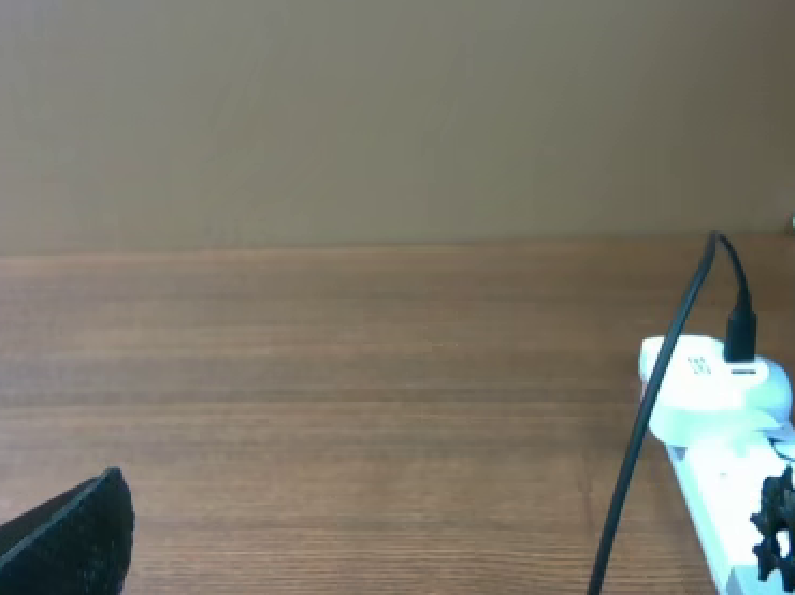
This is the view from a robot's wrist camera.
Sideways adjustment for the black plug at pixel 740,329 in centimeters?
right by 13.3
What distance along the pointing axis separates the jaws from the black plug at pixel 740,329 in centimeters?
22.8
